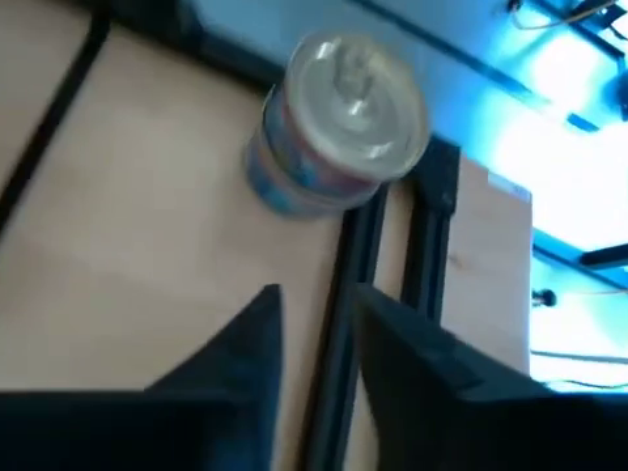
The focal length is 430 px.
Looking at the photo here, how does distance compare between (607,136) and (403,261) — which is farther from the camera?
(607,136)

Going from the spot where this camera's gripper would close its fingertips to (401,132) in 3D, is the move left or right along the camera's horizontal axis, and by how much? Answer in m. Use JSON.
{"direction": "right", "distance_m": 0.045}

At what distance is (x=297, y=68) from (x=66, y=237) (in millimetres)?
154

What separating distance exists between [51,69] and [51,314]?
14.7cm

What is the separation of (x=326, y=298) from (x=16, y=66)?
236mm

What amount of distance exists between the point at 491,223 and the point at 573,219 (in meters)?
1.793

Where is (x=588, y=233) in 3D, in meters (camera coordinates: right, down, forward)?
(1.158, -0.009, 1.909)

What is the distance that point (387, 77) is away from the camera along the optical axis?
0.790ft

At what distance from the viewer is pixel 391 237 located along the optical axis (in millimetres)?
315

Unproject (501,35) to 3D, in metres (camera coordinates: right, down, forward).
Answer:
(0.858, -0.918, 2.036)

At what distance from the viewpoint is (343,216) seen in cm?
30.6

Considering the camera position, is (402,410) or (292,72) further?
(292,72)

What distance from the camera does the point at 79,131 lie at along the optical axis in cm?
24.3

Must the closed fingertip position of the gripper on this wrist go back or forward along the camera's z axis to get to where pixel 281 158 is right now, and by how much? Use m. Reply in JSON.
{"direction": "forward", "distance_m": 0.127}

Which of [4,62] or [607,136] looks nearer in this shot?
[4,62]

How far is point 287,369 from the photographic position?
258mm

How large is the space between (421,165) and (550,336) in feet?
5.204

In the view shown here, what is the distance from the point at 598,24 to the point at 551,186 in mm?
1219

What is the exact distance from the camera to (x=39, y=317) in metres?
0.209

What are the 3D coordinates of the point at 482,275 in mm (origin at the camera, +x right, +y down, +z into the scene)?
(132, 31, 350)

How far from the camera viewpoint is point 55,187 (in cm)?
22.9

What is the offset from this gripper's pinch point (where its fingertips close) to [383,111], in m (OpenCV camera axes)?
(0.036, -0.085, 0.125)

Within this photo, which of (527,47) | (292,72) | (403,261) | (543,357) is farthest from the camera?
(527,47)

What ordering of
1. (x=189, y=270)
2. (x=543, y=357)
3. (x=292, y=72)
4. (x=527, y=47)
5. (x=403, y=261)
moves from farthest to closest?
(x=527, y=47) → (x=543, y=357) → (x=403, y=261) → (x=189, y=270) → (x=292, y=72)

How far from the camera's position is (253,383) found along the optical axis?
61 millimetres

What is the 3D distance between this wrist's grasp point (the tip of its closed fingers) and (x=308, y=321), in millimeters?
168

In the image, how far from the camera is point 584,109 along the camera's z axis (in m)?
2.168
